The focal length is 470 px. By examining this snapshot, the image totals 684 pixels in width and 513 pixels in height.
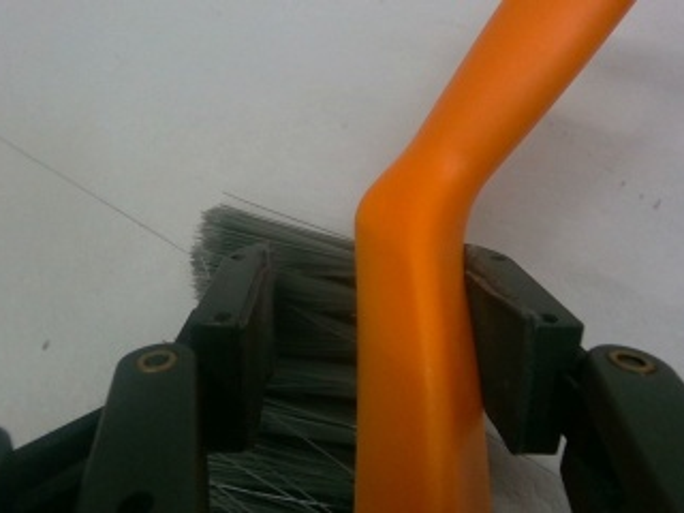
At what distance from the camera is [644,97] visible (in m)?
0.131

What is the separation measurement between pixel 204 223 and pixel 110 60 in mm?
94

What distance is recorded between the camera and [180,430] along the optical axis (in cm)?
5.5

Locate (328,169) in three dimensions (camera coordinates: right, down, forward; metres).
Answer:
(-0.004, -0.027, 0.144)

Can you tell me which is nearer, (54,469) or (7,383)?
(54,469)

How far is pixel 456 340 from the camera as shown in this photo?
84 millimetres

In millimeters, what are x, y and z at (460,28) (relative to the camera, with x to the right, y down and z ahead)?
(39, -75, 154)

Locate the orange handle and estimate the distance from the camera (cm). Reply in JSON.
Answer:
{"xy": [437, 244], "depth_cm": 9.0}

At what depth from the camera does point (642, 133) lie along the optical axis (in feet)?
0.418

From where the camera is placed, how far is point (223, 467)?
97mm

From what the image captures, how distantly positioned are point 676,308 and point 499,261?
51 mm

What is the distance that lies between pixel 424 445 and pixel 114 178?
140 millimetres

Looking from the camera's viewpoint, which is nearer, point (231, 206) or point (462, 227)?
point (462, 227)

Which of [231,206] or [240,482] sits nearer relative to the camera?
[240,482]

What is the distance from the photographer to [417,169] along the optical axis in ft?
0.313

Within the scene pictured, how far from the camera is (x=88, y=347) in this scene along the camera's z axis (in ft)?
0.452

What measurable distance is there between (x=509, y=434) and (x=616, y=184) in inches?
3.19

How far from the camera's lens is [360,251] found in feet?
0.313

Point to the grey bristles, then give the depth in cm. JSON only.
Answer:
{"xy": [298, 311], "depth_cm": 11.2}
